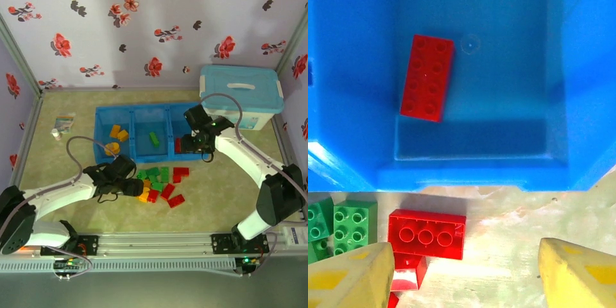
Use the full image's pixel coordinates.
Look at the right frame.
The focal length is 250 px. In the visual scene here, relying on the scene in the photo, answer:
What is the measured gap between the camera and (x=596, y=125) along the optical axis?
4.73 inches

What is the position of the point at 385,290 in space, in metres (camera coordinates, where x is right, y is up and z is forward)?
(-0.026, -0.047, 0.085)

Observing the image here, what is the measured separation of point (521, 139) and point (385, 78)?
12.0 cm

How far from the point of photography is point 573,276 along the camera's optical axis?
0.214 feet

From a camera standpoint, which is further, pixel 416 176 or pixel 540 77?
pixel 540 77

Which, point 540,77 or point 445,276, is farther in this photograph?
point 445,276

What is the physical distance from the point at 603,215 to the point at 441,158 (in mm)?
149

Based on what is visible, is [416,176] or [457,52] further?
[457,52]

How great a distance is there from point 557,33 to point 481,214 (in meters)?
0.160

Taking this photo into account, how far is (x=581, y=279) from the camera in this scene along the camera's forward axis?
6.2 centimetres

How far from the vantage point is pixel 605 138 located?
112mm

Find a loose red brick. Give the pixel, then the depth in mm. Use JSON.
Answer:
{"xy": [426, 234], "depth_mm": 210}

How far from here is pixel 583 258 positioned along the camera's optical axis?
0.238ft

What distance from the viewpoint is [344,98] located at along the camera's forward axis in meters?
0.136

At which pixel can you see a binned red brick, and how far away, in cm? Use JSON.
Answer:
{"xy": [427, 77], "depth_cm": 19.5}

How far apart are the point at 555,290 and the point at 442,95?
15.5 cm

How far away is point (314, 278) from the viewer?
0.068m

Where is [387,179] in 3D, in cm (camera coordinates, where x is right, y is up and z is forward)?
(-5.1, -1.8, 17.0)

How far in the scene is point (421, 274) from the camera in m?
0.212

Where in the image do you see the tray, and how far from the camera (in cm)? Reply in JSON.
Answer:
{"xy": [466, 173], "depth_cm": 16.5}
